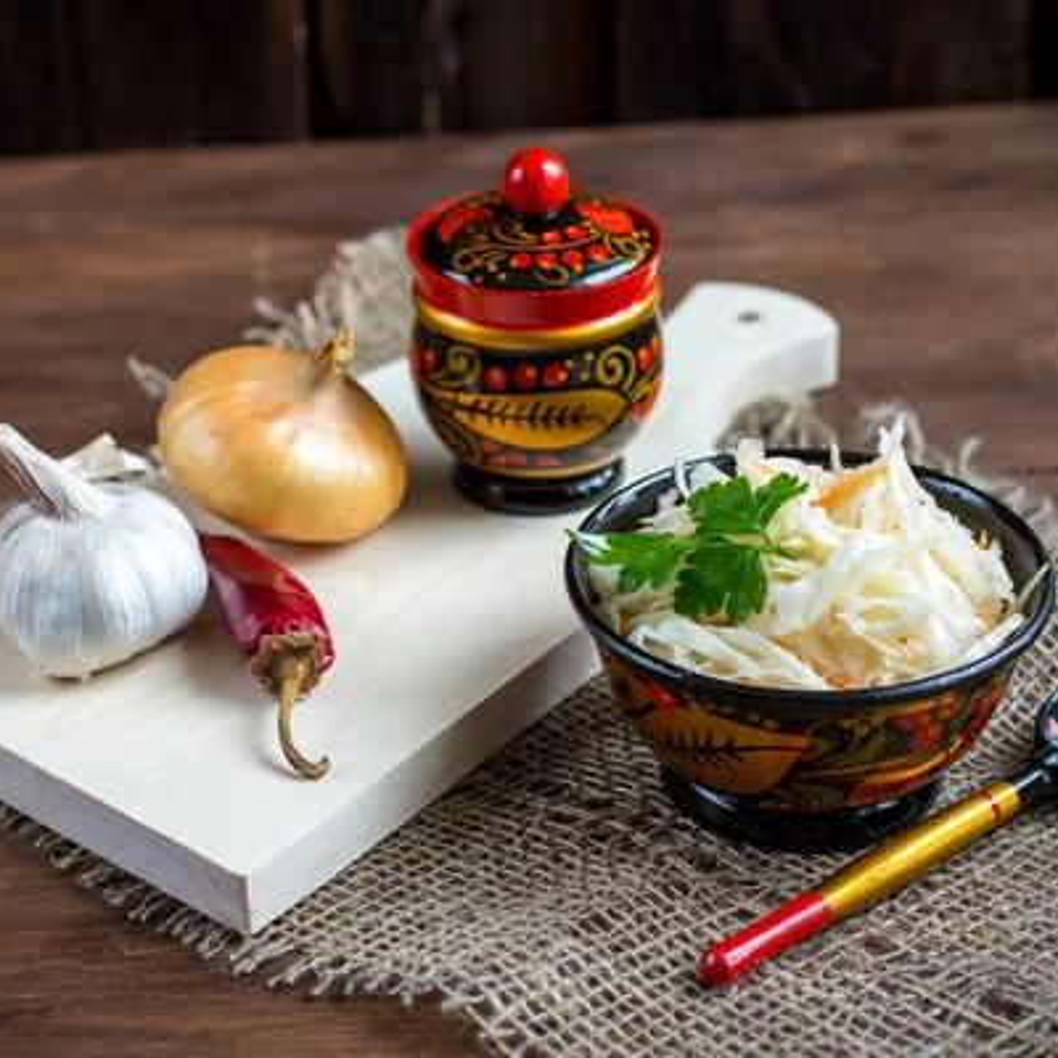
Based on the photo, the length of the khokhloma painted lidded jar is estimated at 11 cm.
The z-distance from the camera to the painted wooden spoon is 82 cm.
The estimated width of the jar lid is 8 cm.
